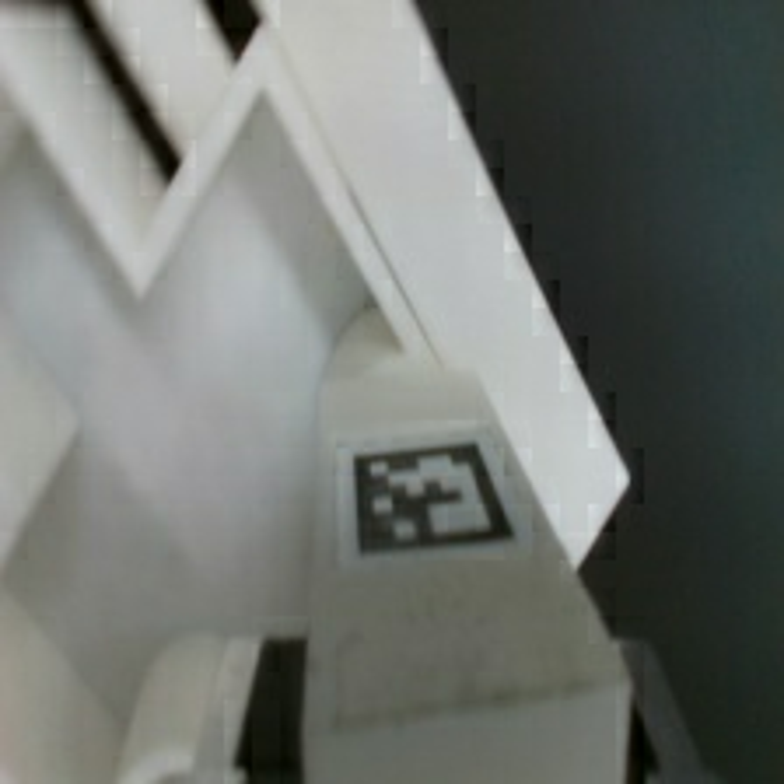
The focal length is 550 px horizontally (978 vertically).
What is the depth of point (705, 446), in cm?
15.8
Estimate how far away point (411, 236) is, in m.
0.107
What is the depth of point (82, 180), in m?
0.099
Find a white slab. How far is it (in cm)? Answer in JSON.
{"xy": [369, 71], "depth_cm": 10.1}
